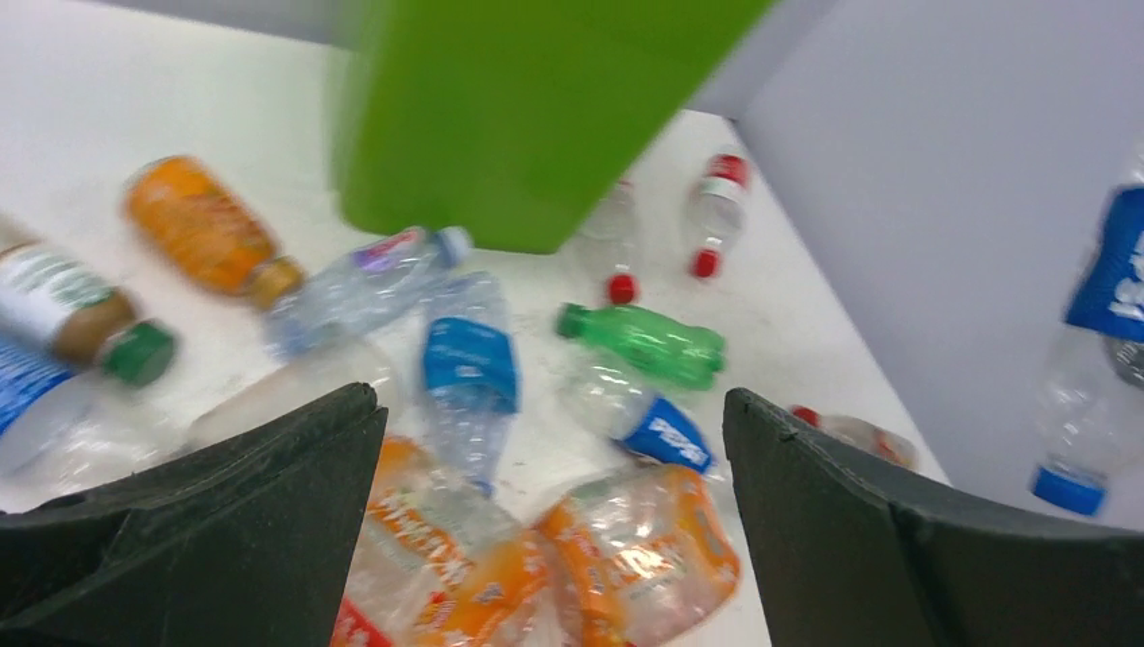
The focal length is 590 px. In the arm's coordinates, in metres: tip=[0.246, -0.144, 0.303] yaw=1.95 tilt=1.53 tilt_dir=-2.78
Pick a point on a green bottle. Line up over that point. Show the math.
Green bottle: at (669, 349)
Spot straight below the gripper: (374, 568)
Gap right in the picture ≈ 0.230 m
Gap up in the picture ≈ 0.234 m
Picture right, in the arm's axes = (cos(yaw), sin(yaw)) = (cos(1.95), sin(1.95)) = (-0.370, 0.929)
Picture up, in the arm's axes = (-sin(yaw), cos(yaw)) = (-0.929, -0.370)
Move = gap right × picture right + gap up × picture up = 0.230 × (-0.370, 0.929) + 0.234 × (-0.929, -0.370) = (-0.302, 0.127) m
New position = tip + move = (0.246, -0.144) + (-0.302, 0.127) = (-0.056, -0.017) m
Distance to move = √((-0.302)² + 0.127²) = 0.328 m
Lined up before the move (within 0.02 m)? 0.328 ≥ 0.02, so no
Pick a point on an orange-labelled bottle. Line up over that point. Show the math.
Orange-labelled bottle: at (188, 214)
Spot straight below the gripper: (374, 568)
Gap right in the picture ≈ -0.159 m
Gap up in the picture ≈ 0.210 m
Picture right, in the arm's axes = (cos(yaw), sin(yaw)) = (cos(1.95), sin(1.95)) = (-0.370, 0.929)
Picture up, in the arm's axes = (-sin(yaw), cos(yaw)) = (-0.929, -0.370)
Move = gap right × picture right + gap up × picture up = -0.159 × (-0.370, 0.929) + 0.210 × (-0.929, -0.370) = (-0.136, -0.225) m
New position = tip + move = (0.246, -0.144) + (-0.136, -0.225) = (0.110, -0.369) m
Distance to move = √((-0.136)² + (-0.225)²) = 0.263 m
Lined up before the move (within 0.02 m)? 0.263 ≥ 0.02, so no
